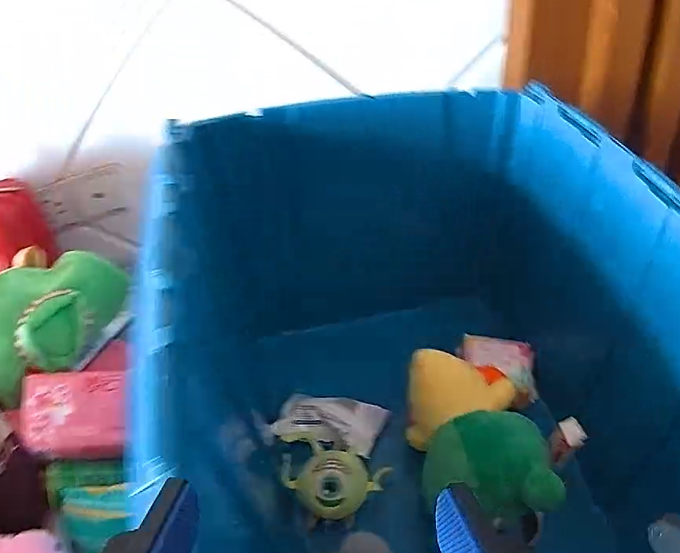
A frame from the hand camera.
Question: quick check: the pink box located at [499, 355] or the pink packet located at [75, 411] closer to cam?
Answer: the pink packet

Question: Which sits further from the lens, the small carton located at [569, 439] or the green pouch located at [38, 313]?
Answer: the green pouch

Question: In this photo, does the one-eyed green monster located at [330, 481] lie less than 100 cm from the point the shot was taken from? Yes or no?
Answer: yes

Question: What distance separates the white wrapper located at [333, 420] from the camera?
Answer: 47.2 cm

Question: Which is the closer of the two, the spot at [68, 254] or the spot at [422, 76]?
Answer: the spot at [68, 254]

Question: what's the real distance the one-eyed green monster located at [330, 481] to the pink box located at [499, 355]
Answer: 22.7 cm

